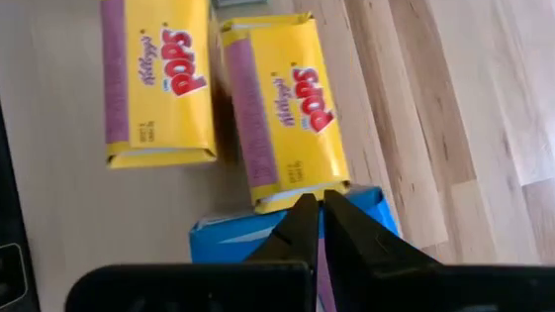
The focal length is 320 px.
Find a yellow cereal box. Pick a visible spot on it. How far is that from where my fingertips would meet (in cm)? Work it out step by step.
Where the fingertips would meet: at (324, 203), depth ≈ 10.9 cm
Yellow cereal box: at (155, 12), depth ≈ 11.9 cm
Forward = object depth − fingertip depth = 11.9 − 10.9 = 1.0 cm
Right of the fingertips ≈ -6.2 cm
Down from the fingertips ≈ -6.9 cm
Straight-line distance = √(forward² + right² + down²) = √(1.0² + (-6.2)² + (-6.9)²) = 9.3 cm
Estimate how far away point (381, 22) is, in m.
0.32
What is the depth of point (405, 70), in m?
0.31
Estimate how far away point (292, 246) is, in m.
0.07
